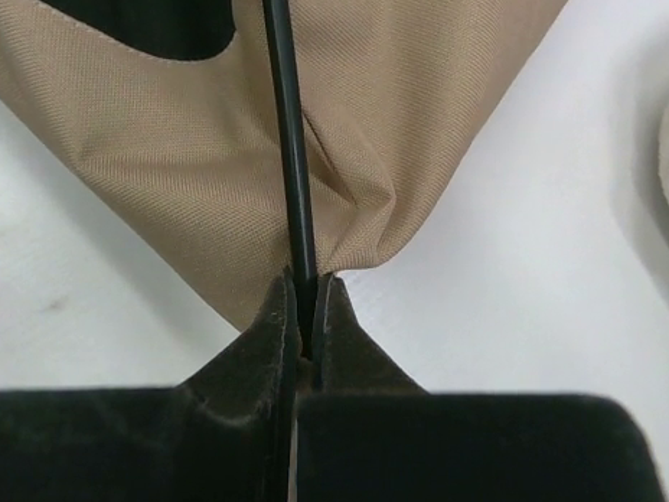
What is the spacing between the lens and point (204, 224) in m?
0.17

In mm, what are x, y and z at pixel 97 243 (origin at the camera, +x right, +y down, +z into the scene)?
(-114, -4, 271)

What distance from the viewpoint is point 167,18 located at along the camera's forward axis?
252 millimetres

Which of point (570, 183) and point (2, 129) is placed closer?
point (2, 129)

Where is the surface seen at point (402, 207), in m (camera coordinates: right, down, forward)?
(0.022, -0.014, 0.181)

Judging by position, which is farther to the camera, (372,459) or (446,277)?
(446,277)

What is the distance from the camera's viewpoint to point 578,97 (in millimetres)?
334

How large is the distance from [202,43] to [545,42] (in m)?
0.20

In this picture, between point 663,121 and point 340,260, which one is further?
point 663,121

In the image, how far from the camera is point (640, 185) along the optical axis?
34.5cm

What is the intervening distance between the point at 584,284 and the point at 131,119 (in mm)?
269

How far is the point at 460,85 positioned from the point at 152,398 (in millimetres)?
172

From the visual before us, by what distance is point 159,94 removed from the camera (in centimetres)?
19.3

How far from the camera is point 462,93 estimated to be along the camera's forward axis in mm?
185

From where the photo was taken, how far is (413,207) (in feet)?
0.59

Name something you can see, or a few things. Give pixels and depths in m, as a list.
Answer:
- fabric (449,41): 0.185 m
- thin black pole (281,84): 0.143 m

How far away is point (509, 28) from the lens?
0.651ft

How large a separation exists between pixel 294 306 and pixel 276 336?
0.067 feet
